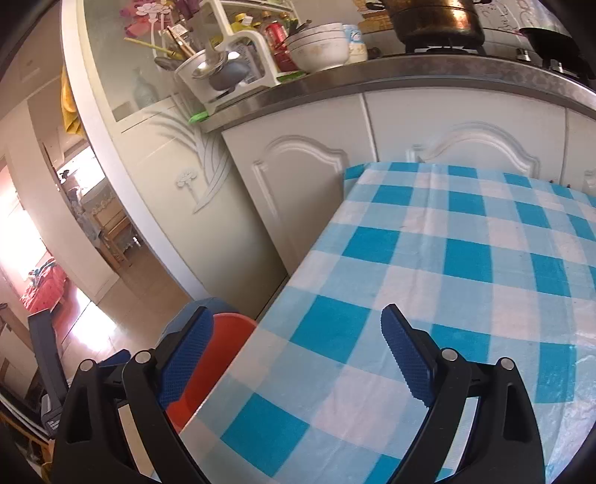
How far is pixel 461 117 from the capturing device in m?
0.267

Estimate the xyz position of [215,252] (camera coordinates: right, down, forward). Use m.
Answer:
(-0.270, 0.021, 0.706)

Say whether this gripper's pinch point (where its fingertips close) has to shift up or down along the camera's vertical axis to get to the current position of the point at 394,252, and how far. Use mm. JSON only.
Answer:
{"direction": "up", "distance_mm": 30}

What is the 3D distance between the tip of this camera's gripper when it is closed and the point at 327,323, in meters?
0.077

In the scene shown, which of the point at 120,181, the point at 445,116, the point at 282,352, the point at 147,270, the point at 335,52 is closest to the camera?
the point at 282,352

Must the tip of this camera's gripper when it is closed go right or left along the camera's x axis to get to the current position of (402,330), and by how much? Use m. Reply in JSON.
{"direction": "right", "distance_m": 0.043}

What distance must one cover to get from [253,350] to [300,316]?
55 mm

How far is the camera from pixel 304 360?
174mm

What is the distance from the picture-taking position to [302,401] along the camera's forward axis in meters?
0.147

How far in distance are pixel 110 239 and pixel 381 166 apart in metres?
2.475

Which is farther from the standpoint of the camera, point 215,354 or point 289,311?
point 215,354

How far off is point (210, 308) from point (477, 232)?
489mm

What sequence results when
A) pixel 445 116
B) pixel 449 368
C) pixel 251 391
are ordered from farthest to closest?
pixel 445 116 > pixel 251 391 > pixel 449 368

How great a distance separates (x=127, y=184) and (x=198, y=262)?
12.59 inches

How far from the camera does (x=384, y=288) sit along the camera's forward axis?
203mm

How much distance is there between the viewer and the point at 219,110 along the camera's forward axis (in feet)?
1.613

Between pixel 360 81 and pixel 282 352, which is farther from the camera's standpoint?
pixel 360 81

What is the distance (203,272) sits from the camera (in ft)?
2.202

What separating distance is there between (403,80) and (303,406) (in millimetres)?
443

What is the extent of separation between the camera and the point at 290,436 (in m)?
0.125

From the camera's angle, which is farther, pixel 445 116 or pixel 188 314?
pixel 188 314

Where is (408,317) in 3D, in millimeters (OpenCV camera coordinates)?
(92, 60, 173)

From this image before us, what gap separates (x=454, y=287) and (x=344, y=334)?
0.364ft

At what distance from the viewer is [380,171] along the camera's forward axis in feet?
1.255

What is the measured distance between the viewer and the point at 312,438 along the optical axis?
4.77 inches

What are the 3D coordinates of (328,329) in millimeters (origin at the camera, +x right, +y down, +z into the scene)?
(25, 72, 190)

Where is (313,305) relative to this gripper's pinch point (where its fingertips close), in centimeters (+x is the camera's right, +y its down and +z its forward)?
(1.2, 1.9, 8.6)
